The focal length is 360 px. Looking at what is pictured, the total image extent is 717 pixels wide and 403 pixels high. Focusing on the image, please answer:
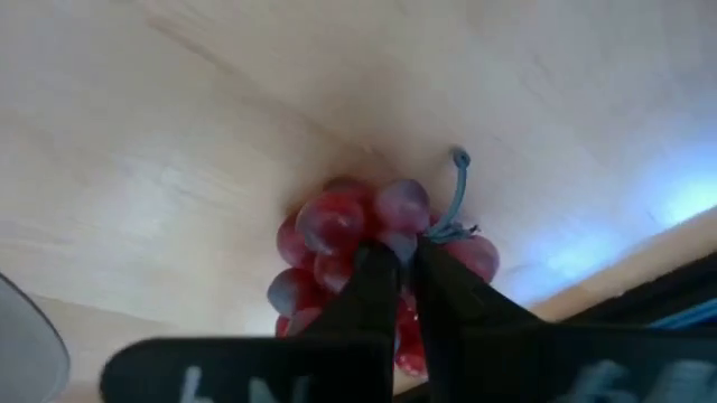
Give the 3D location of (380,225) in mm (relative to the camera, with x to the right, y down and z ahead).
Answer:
(8, 7, 112)

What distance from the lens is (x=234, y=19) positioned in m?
0.079

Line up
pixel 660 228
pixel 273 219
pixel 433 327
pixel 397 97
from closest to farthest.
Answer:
1. pixel 433 327
2. pixel 397 97
3. pixel 273 219
4. pixel 660 228

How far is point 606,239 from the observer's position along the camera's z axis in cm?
15.3

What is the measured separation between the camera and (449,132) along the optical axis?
0.347ft

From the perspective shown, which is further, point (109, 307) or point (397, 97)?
point (109, 307)

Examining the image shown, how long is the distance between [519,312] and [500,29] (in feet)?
0.212

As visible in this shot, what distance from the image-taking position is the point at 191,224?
12.5 centimetres

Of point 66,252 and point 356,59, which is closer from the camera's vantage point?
point 356,59

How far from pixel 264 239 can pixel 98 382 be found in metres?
0.167

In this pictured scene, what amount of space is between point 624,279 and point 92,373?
29.4cm

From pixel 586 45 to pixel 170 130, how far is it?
0.111m

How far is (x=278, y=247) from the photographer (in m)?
0.128

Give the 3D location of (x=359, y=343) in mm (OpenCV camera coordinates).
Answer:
(0, 14, 36)

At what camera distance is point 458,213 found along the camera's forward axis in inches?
5.23

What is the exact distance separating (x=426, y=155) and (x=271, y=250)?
7.0cm

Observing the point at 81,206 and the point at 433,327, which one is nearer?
the point at 433,327

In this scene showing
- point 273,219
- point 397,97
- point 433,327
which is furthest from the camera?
point 273,219

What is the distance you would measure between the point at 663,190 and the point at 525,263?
0.189 feet

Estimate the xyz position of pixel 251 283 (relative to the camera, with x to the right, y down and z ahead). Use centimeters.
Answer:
(-4.5, 3.5, 15.4)

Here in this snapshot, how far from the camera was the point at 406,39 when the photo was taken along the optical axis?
0.085 metres

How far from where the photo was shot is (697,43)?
92 millimetres

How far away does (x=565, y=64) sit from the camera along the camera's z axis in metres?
0.093
